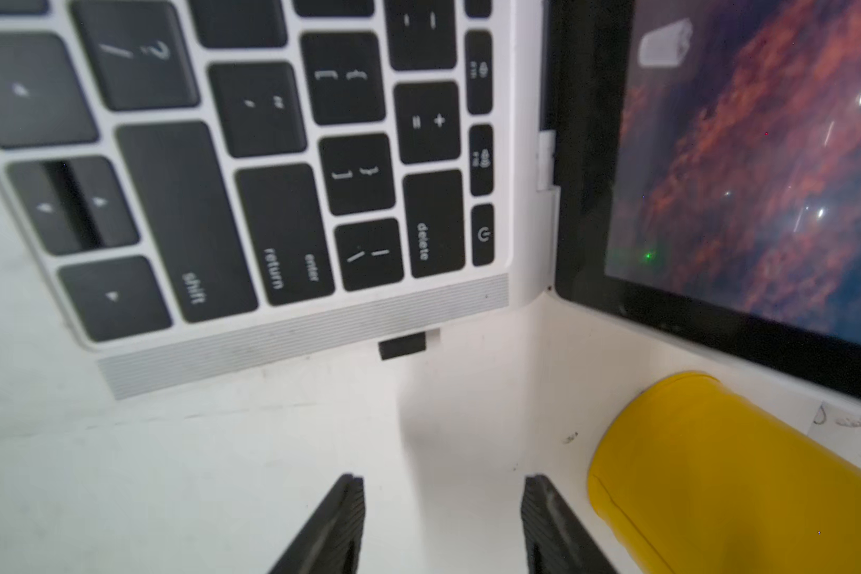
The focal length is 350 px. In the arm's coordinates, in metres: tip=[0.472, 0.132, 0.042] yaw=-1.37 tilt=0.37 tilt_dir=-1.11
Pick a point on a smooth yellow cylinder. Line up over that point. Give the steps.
Smooth yellow cylinder: pixel (721, 488)
Spot straight below the gripper: (406, 413)
Offset right in the picture: about 0.110 m
Offset up in the picture: about -0.031 m
Picture right, in the arm's axes = (cos(yaw), sin(yaw)) = (cos(-1.37), sin(-1.37)) = (0.199, -0.980)
Picture up, in the arm's axes = (-sin(yaw), cos(yaw)) = (0.980, 0.199)
Move = offset right * picture right + offset up * picture up = 0.110 * (0.199, -0.980) + (-0.031) * (0.980, 0.199) = (-0.008, -0.114) m
Target = tip + move = (0.472, 0.132) + (-0.008, -0.114) = (0.464, 0.018) m
Length of the move = sqrt((-0.008)^2 + (-0.114)^2) = 0.114 m
Lined up before the move (within 0.02 m)? 0.114 >= 0.02, so no
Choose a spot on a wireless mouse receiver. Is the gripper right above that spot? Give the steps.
Wireless mouse receiver: pixel (401, 345)
Spot straight below the gripper: (406, 413)
Offset right in the picture: about -0.002 m
Offset up in the picture: about 0.027 m
Picture right, in the arm's axes = (cos(yaw), sin(yaw)) = (cos(-1.37), sin(-1.37)) = (0.199, -0.980)
Picture up, in the arm's axes = (-sin(yaw), cos(yaw)) = (0.980, 0.199)
Move = offset right * picture right + offset up * picture up = -0.002 * (0.199, -0.980) + 0.027 * (0.980, 0.199) = (0.026, 0.007) m
Target = tip + move = (0.472, 0.132) + (0.026, 0.007) = (0.498, 0.139) m
Length of the move = sqrt(0.026^2 + 0.007^2) = 0.027 m
Lined up (within 0.02 m)? 0.027 >= 0.02, so no
